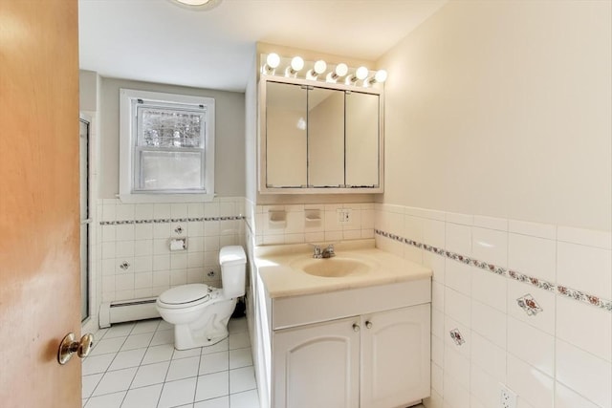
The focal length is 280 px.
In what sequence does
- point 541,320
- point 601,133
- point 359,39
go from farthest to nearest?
point 359,39 → point 541,320 → point 601,133

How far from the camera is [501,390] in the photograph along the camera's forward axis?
1147mm

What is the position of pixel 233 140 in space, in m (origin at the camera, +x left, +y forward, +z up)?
(0.71, 2.73, 0.62)

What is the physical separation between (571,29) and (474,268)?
37.0 inches

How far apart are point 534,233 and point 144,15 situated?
2130 mm

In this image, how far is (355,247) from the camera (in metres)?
2.02

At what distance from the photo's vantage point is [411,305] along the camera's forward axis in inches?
58.2

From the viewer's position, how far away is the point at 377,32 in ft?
5.47

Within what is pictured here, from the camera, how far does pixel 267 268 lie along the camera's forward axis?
1.56 m

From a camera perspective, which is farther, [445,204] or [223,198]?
[223,198]

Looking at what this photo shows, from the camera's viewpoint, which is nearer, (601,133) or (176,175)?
(601,133)

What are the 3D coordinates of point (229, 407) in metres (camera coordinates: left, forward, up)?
(0.44, 1.59, -1.17)

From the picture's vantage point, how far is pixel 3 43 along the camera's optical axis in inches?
17.9

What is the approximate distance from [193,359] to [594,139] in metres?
2.46

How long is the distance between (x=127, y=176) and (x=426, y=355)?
264cm

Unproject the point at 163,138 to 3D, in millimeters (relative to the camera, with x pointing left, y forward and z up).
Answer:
(1329, 2598, 617)

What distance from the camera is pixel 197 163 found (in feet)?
8.80

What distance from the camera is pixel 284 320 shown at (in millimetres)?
1254

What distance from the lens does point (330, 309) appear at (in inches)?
52.2

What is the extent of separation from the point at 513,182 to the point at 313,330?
3.47 feet

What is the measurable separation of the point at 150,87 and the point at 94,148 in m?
0.71

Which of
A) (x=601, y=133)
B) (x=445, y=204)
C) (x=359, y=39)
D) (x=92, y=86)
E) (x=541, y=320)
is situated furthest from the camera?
(x=92, y=86)

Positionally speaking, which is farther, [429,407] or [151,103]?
[151,103]
